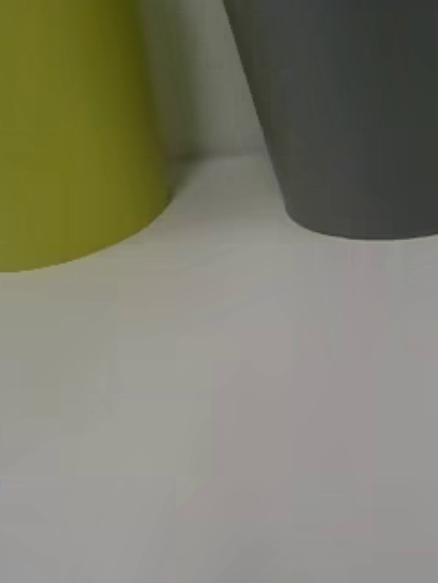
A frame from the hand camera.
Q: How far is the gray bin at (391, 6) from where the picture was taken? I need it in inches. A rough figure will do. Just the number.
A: 13
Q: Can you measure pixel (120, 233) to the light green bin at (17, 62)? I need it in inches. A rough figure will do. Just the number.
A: 5
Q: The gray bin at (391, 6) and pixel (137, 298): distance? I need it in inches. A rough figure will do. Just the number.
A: 8
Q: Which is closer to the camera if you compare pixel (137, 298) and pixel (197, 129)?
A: pixel (137, 298)
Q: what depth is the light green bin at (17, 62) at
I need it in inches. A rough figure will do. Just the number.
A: 16
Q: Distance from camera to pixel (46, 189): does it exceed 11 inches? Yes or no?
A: Yes.
